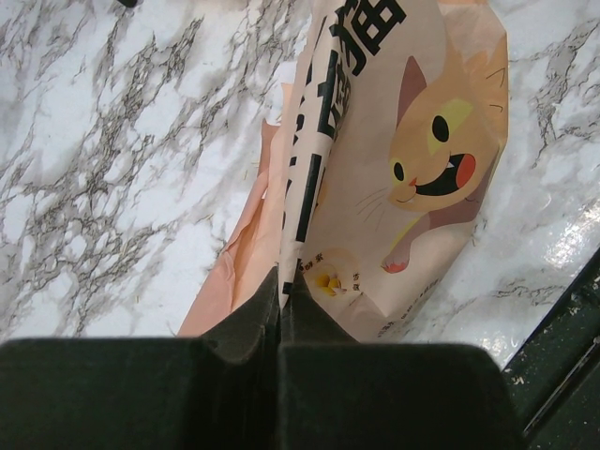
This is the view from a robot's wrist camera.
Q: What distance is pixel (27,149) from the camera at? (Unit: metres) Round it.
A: ~0.41 metres.
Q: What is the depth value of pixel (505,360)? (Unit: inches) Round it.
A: ~10 inches.
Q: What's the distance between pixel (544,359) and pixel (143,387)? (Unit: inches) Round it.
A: ~11 inches.
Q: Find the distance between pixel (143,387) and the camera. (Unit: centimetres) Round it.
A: ~3 centimetres.
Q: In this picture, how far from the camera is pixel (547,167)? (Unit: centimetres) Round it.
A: ~25 centimetres.
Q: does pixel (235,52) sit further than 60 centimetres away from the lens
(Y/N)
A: N.
